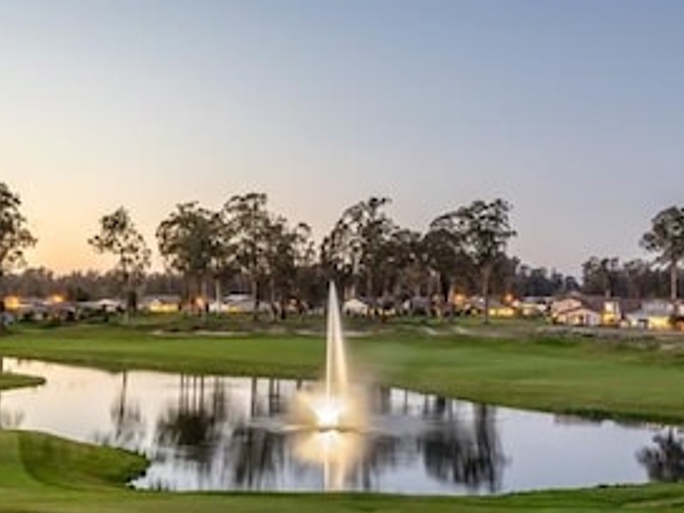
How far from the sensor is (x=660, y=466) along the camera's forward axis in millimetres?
46088

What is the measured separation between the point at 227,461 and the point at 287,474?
432 centimetres

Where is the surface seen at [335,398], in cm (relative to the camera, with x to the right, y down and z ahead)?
(-43, 931, 6868)

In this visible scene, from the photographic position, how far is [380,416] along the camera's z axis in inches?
2398

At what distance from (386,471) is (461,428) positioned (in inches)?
591

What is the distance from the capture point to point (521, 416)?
62856mm

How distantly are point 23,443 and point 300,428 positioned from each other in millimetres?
16263

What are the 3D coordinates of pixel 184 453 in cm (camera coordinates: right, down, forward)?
(-712, 897, 4738)

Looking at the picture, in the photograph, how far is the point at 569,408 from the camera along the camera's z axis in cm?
6531

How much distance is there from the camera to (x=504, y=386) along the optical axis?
7606 cm

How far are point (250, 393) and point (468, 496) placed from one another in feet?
131

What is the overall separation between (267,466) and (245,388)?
111ft

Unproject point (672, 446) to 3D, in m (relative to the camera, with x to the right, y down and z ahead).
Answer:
(16.06, 9.31, 51.94)

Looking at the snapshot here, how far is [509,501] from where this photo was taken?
1279 inches

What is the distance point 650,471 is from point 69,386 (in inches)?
1829

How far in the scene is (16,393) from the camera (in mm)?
71420

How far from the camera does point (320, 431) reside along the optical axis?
53299mm

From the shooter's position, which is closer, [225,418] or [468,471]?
[468,471]

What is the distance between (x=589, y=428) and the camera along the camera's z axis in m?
57.9

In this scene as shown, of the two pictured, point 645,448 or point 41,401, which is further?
point 41,401

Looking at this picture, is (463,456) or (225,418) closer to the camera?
(463,456)
